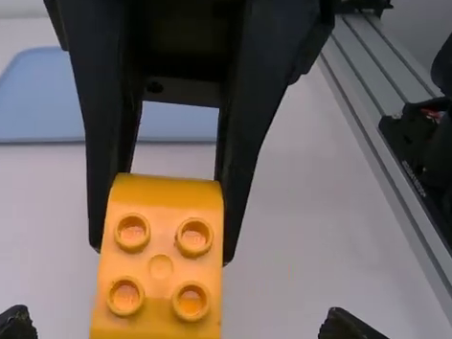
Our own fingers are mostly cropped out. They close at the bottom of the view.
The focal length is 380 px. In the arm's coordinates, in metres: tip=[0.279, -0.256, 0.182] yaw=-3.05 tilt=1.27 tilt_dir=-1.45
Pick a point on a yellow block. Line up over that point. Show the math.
Yellow block: pixel (156, 321)
Spot straight below the gripper: (175, 327)
Gap right in the image ≈ -0.004 m
Gap up in the image ≈ -0.002 m
Image right, in the arm's axes = (cos(yaw), sin(yaw)) = (cos(-3.05), sin(-3.05)) = (-0.996, -0.091)
Image up, in the arm's axes = (-sin(yaw), cos(yaw)) = (0.091, -0.996)
Move = gap right × image right + gap up × image up = -0.004 × (-0.996, -0.091) + (-0.002) × (0.091, -0.996) = (0.004, 0.002) m
Target = tip + move = (0.279, -0.256) + (0.004, 0.002) = (0.283, -0.254) m
Length of the move = √(0.004² + 0.002²) = 0.004 m
Lined up to begin with (within 0.02 m)? 0.004 < 0.02, so yes
